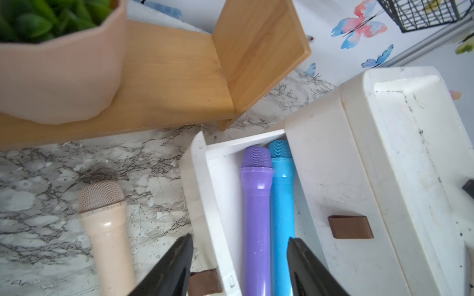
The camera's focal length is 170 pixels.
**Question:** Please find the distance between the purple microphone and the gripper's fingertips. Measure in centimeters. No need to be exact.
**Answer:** 13 centimeters

